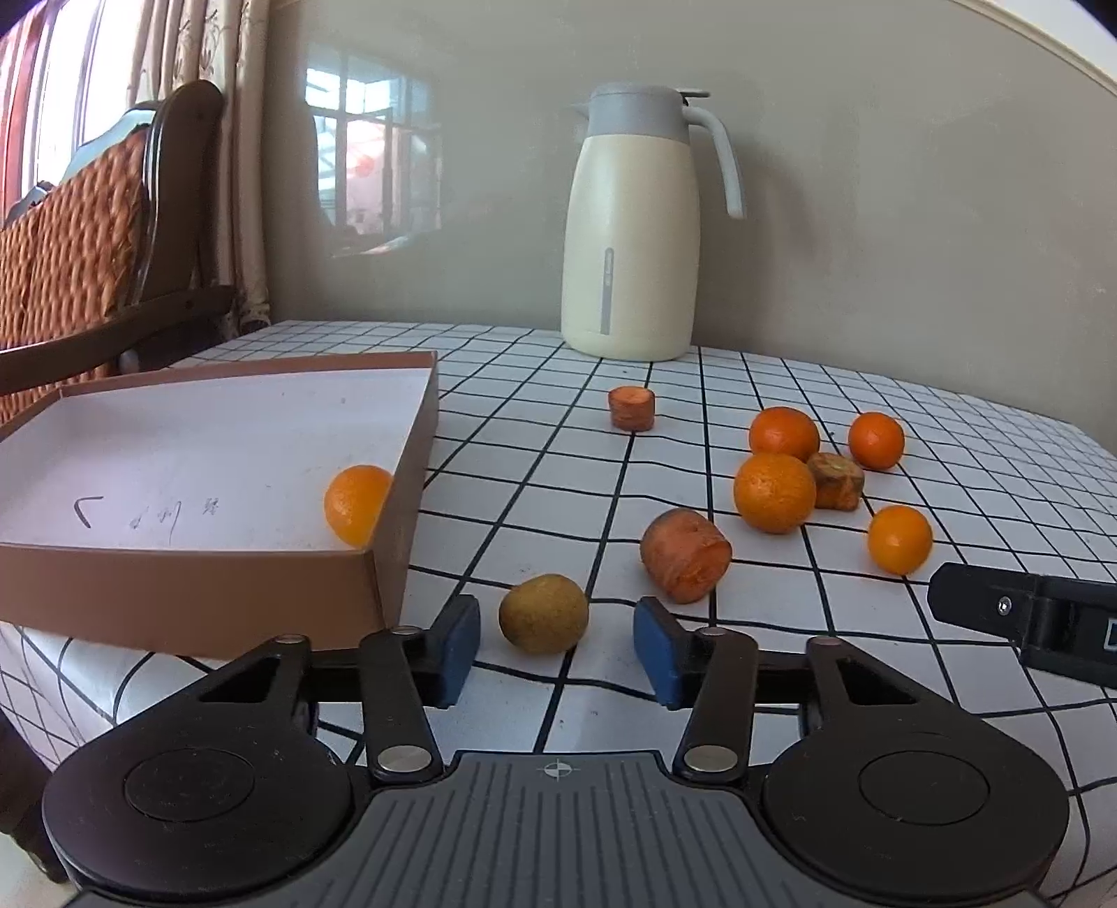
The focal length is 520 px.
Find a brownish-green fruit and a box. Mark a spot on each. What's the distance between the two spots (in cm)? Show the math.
Brownish-green fruit: at (544, 612), depth ≈ 15.2 cm
Box: at (160, 502), depth ≈ 22.2 cm
Difference across the image ≈ 21.2 cm
Depth difference = 22.2 − 15.2 = 7.0 cm
Distance = √(difference across the image² + depth difference²) = √(21.2² + 7.0²) = 22.3 cm
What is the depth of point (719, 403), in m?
0.39
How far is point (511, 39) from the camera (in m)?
0.46
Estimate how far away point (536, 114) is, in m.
0.50
